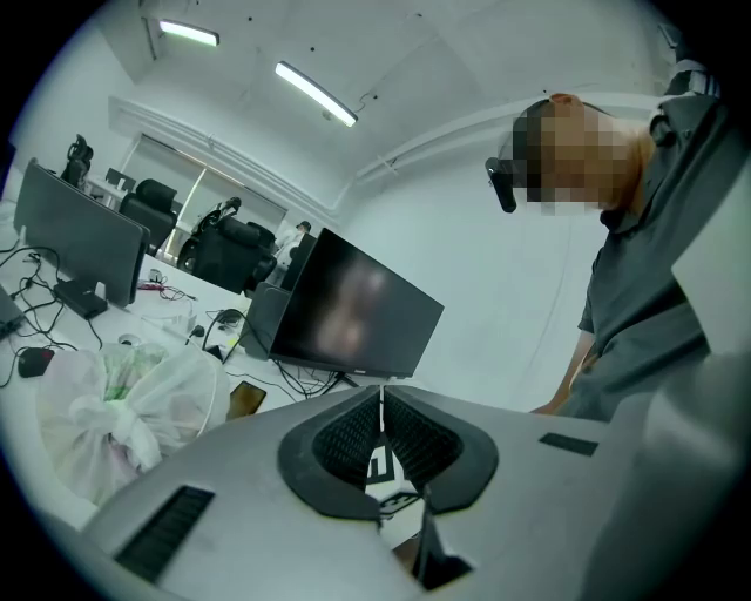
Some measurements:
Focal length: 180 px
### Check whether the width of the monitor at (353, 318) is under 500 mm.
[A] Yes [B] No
A

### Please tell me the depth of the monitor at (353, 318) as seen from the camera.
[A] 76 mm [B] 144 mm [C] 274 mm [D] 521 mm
D

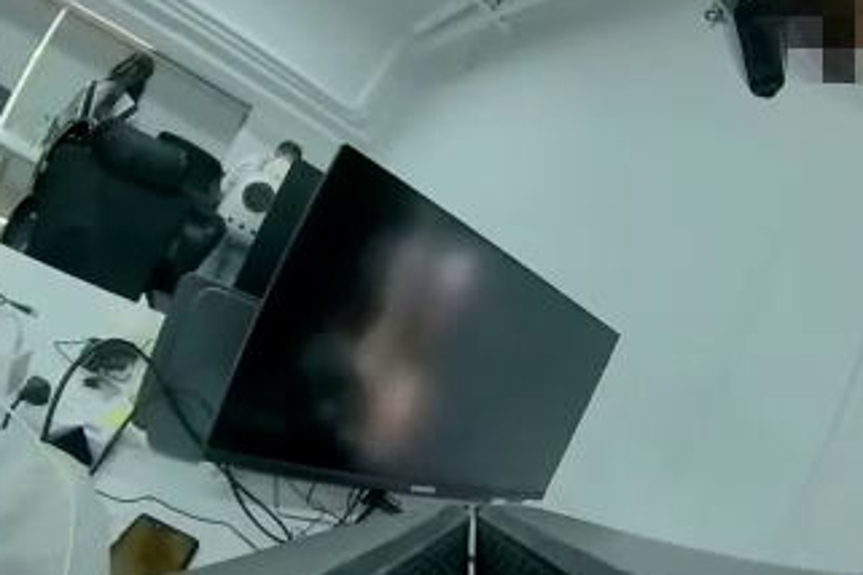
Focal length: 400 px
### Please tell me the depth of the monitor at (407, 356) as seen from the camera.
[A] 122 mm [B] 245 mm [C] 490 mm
C

